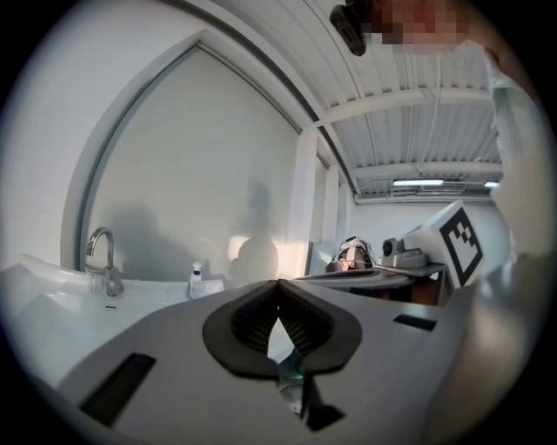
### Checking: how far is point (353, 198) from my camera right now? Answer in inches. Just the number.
135.7

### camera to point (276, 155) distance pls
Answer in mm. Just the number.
1209

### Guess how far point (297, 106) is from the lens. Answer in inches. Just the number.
47.8

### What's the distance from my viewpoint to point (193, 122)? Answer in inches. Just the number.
23.7

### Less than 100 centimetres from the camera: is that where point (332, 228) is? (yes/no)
No.

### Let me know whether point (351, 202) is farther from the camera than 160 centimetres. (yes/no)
Yes.

